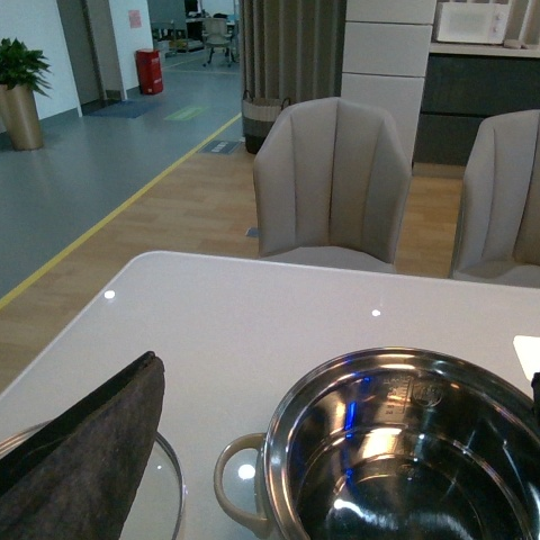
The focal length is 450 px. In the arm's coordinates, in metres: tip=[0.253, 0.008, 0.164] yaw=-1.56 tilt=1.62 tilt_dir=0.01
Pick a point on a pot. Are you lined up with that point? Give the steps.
Pot: pixel (419, 449)
Where the gripper would land if it went straight down: below the picture
Offset right in the picture: about 0.108 m
Offset up in the picture: about 0.218 m
Picture right, in the arm's axes = (cos(yaw), sin(yaw)) = (cos(-1.56), sin(-1.56)) = (0.011, -1.000)
Picture up, in the arm's axes = (-sin(yaw), cos(yaw)) = (1.000, 0.011)
Move = offset right * picture right + offset up * picture up = 0.108 * (0.011, -1.000) + 0.218 * (1.000, 0.011) = (0.219, -0.106) m
Target = tip + move = (0.253, 0.008) + (0.219, -0.106) = (0.472, -0.098) m
Length of the move = sqrt(0.219^2 + (-0.106)^2) = 0.243 m
Lined up (within 0.02 m)? 0.243 >= 0.02, so no
